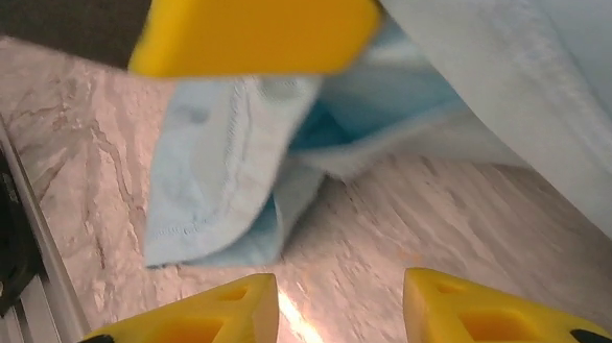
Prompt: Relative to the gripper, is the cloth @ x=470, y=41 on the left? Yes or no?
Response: no

